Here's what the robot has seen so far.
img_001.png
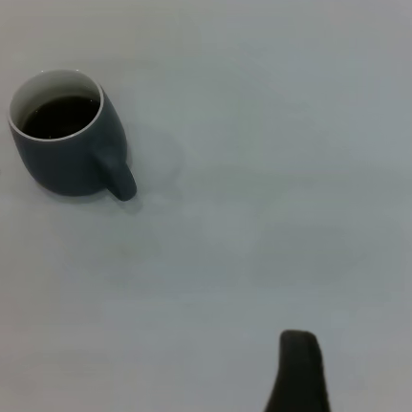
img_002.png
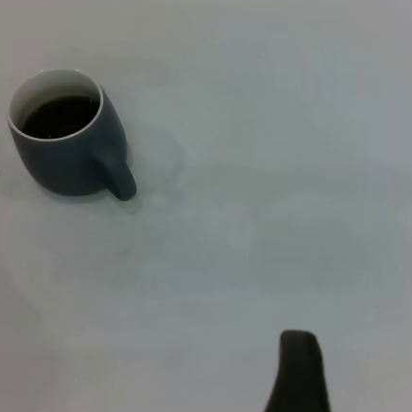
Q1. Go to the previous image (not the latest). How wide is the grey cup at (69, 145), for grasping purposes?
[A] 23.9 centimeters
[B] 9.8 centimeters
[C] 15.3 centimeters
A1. [B]

